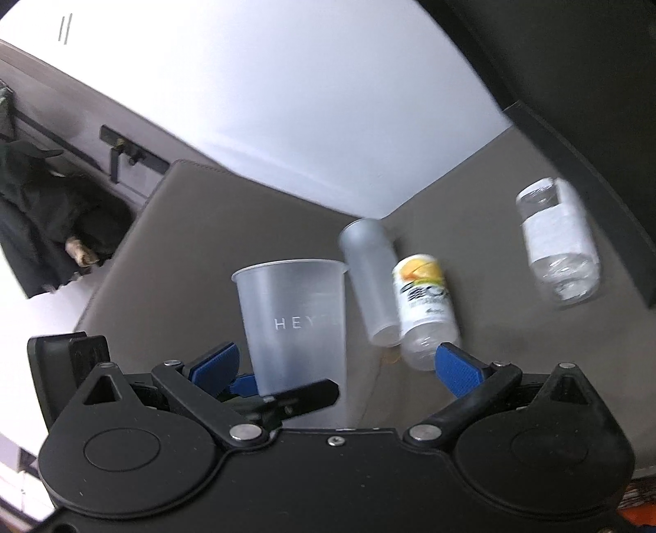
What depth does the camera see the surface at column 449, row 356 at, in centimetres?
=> About 11.3 centimetres.
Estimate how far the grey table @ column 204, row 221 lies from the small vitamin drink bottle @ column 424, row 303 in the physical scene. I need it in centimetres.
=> About 31.4 centimetres.
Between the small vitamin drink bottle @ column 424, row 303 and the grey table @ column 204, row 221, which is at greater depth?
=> The grey table.
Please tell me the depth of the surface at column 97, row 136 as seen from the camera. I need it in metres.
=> About 0.461 metres.
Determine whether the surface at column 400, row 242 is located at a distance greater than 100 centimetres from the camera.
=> Nope.
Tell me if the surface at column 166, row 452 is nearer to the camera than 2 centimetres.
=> Nope.
